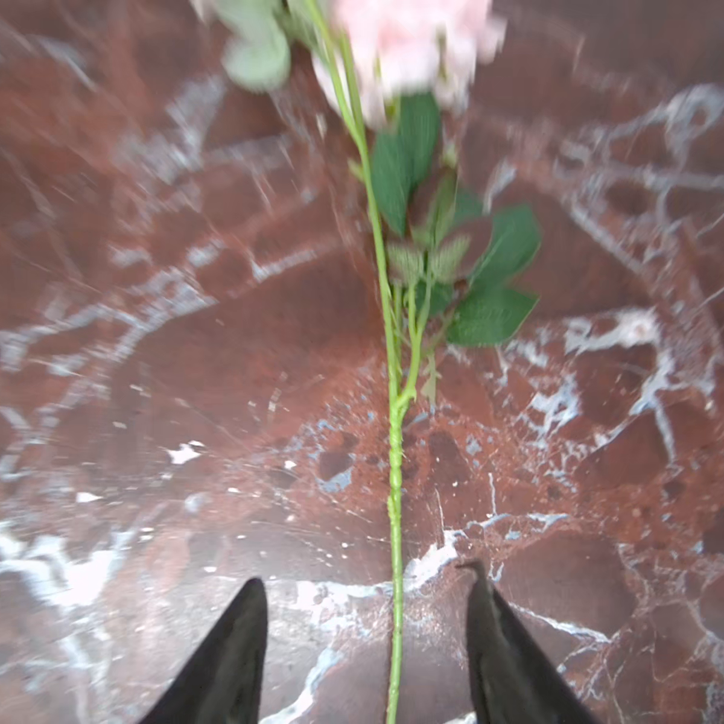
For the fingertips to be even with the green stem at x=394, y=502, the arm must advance 9.3 centimetres.
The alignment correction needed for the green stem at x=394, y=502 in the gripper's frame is 1.4 centimetres to the right and 6.2 centimetres down.
